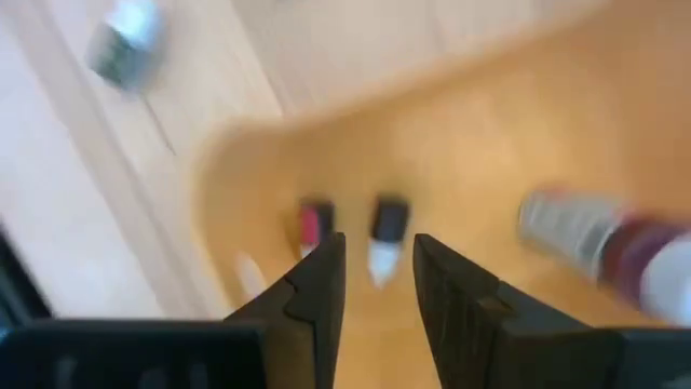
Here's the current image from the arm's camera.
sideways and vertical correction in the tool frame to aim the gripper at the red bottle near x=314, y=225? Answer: left 1.0 inches and down 1.0 inches
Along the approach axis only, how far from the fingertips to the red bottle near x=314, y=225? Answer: 2.9 inches
